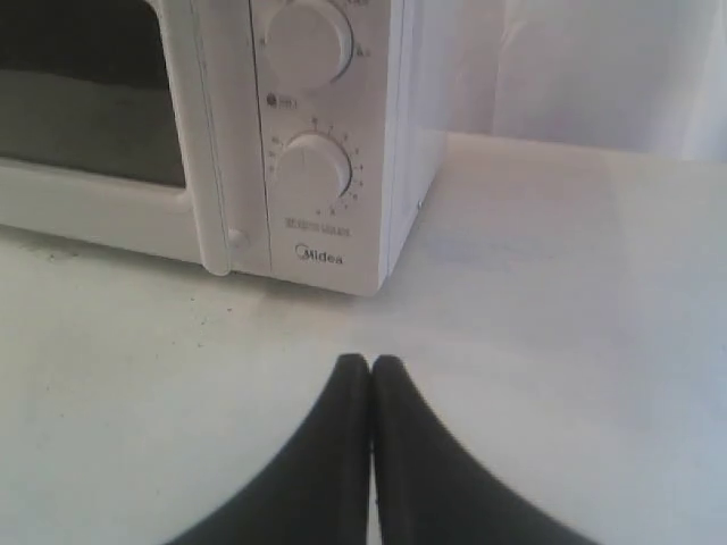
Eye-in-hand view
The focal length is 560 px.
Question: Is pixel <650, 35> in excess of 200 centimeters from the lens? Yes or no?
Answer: no

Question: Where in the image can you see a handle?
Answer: <197, 136>

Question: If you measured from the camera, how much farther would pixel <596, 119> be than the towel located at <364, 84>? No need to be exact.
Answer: no towel in this image

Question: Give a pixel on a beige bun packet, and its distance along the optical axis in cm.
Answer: not in view

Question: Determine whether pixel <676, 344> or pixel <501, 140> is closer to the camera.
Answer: pixel <676, 344>

